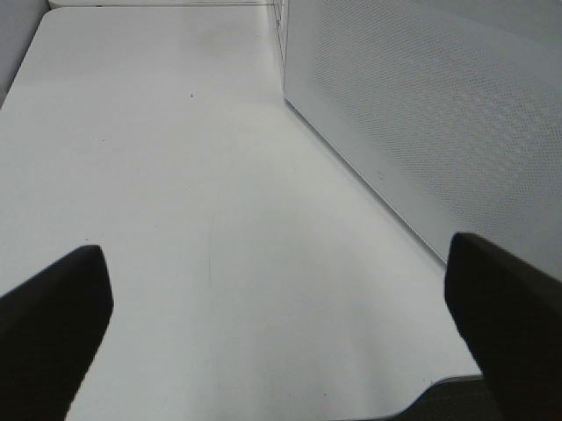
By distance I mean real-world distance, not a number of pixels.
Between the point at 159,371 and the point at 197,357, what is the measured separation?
1.21 inches

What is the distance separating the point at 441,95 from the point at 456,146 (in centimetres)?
4.1

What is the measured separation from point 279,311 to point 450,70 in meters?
0.24

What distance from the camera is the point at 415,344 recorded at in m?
0.37

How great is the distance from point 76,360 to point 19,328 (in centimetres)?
2.5

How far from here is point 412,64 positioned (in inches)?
13.51

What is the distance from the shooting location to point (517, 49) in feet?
0.87

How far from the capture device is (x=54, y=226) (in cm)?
43.2

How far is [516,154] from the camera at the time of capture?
11.50 inches

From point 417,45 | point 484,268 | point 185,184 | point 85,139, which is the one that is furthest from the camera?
point 85,139

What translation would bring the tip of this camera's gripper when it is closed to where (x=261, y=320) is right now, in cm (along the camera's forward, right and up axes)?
(25.7, -1.6, -8.1)

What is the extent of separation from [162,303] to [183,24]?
1.509ft

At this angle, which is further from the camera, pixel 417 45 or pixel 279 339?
pixel 279 339

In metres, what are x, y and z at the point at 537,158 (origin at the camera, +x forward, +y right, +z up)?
(0.280, 0.165, 0.021)

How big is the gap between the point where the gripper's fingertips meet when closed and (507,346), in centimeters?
5.6

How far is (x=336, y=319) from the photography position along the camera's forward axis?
381 mm

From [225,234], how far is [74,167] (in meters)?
0.19

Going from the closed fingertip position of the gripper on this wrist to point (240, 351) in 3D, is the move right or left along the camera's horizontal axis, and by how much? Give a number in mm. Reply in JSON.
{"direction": "left", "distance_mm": 33}

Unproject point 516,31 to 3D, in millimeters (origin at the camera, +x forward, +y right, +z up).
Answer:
(260, 141, 95)

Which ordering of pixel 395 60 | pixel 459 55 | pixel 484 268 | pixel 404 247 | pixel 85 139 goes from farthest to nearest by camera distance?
pixel 85 139, pixel 404 247, pixel 395 60, pixel 459 55, pixel 484 268

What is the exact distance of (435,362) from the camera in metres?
0.36

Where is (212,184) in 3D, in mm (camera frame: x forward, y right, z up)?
(473, -73, 7)

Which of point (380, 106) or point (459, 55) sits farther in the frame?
point (380, 106)

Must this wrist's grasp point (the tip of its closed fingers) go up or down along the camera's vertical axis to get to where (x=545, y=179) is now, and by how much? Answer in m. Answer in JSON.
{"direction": "up", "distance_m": 0.039}

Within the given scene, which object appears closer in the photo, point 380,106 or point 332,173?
point 380,106

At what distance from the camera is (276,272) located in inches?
16.06

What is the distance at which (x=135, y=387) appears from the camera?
341 millimetres
